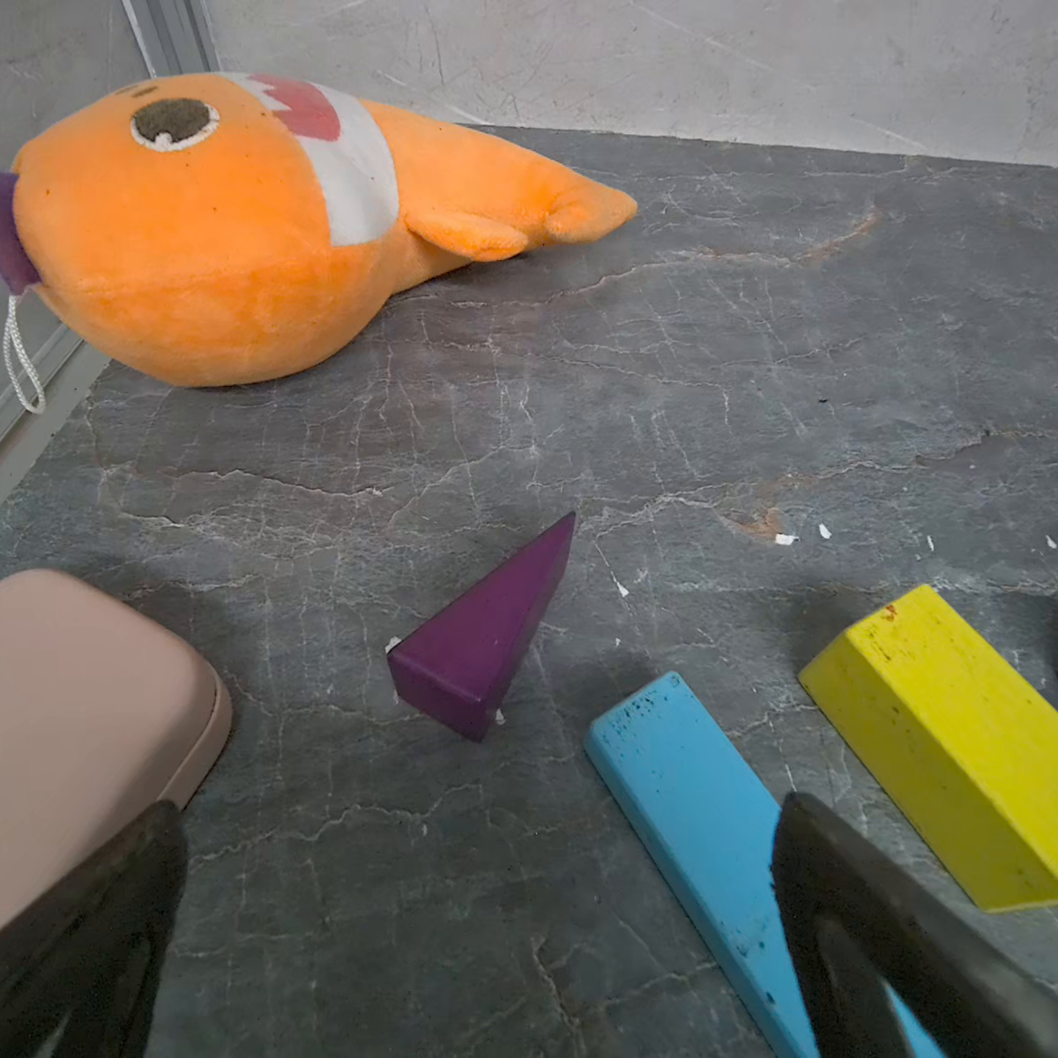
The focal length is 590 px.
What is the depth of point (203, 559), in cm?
19.0
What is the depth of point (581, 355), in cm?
24.3
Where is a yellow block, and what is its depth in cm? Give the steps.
Pixel: (1013, 799)
Edges: (911, 821), (1038, 694)
Size in the image = sqrt((1038 - 911)^2 + (821 - 694)^2) = 180 px
Real size ≈ 4.0 cm
Depth = focal length * real size / size in the image = 590 * 4.0 / 180 = 13.1 cm
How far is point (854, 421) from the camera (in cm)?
22.1
